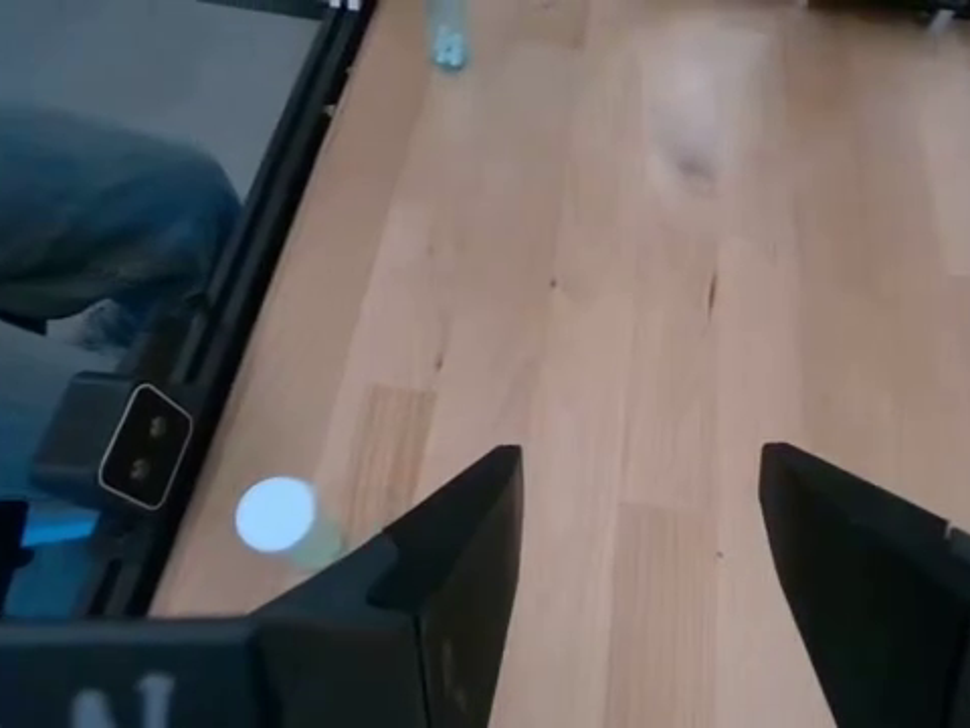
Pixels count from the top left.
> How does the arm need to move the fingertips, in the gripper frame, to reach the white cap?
left 0.121 metres, then down 0.079 metres, then forward 0.103 metres
